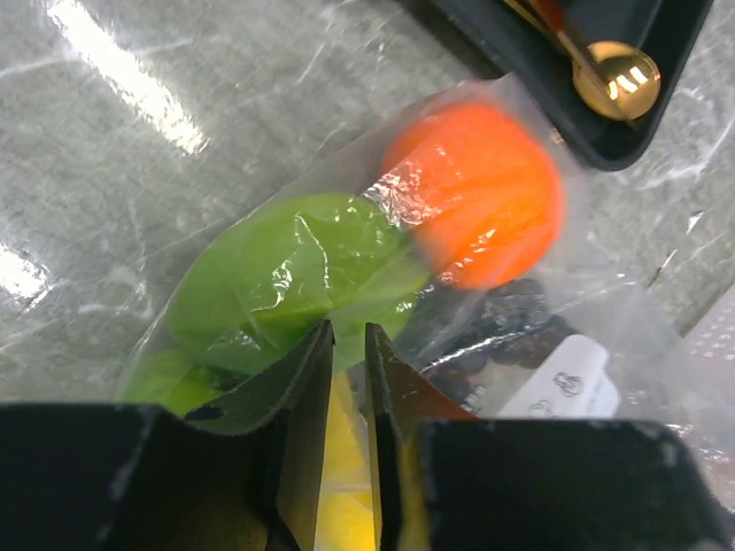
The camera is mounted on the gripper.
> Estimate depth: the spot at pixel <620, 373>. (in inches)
Looks like 12.8 in.
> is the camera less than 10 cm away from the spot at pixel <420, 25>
No
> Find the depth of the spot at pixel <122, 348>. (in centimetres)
Approximately 17.0 cm.
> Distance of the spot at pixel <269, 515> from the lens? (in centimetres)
Roughly 6.4 cm.
